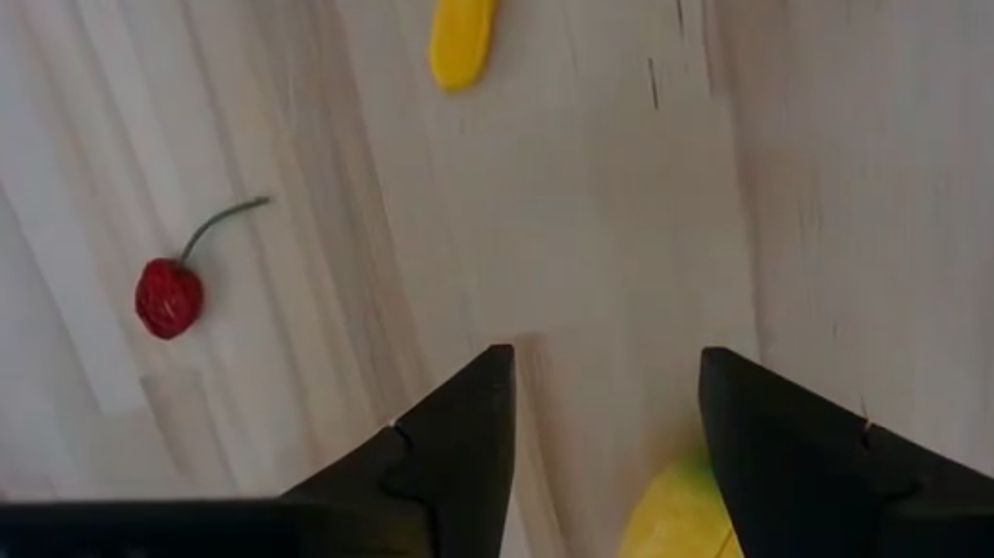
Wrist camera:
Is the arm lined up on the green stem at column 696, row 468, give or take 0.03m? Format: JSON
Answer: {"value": false}
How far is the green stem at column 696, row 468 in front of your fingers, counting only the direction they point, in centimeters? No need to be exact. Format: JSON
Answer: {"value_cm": 7}
